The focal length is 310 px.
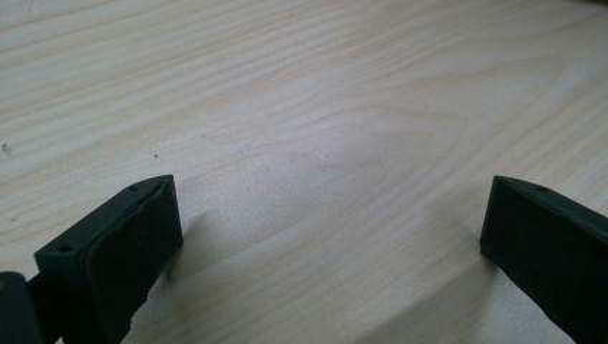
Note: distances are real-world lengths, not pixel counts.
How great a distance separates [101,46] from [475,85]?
159 millimetres

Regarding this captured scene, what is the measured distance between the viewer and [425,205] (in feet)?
0.34

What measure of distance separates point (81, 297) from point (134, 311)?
14 mm

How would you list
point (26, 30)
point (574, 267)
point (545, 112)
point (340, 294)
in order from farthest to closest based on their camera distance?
1. point (26, 30)
2. point (545, 112)
3. point (340, 294)
4. point (574, 267)

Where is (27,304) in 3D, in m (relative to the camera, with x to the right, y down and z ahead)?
(-0.042, 0.020, 0.048)

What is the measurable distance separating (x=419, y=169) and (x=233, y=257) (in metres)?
0.07

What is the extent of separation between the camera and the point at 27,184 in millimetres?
106

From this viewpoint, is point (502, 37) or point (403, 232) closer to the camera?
point (403, 232)

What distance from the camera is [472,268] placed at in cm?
9.3

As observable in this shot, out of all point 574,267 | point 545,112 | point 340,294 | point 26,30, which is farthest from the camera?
point 26,30

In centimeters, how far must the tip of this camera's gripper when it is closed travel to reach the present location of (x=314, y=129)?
2.4

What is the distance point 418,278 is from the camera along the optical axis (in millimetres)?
92

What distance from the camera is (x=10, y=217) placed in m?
0.10

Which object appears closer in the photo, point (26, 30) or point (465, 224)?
point (465, 224)

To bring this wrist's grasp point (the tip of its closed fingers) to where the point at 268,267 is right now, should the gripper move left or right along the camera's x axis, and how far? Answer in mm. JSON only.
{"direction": "left", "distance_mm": 20}

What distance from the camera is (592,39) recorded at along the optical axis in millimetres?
136

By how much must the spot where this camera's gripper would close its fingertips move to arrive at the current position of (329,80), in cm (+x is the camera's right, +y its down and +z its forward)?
(0.1, -4.4, 1.2)

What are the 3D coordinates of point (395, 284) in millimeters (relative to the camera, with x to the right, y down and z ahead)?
(27, 33, 91)

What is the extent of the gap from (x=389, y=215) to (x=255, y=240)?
43mm

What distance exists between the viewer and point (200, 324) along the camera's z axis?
0.285 feet

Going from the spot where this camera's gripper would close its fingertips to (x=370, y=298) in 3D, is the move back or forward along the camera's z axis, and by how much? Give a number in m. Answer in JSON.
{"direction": "back", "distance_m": 0.024}

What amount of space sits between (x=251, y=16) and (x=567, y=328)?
15.2 centimetres

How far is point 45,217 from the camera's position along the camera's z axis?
10.1 cm

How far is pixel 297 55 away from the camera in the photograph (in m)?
0.13

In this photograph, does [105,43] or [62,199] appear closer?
[62,199]

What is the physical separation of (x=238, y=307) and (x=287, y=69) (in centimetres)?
9.1

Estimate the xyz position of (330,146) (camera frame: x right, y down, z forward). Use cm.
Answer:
(0.9, -0.9, 11.2)
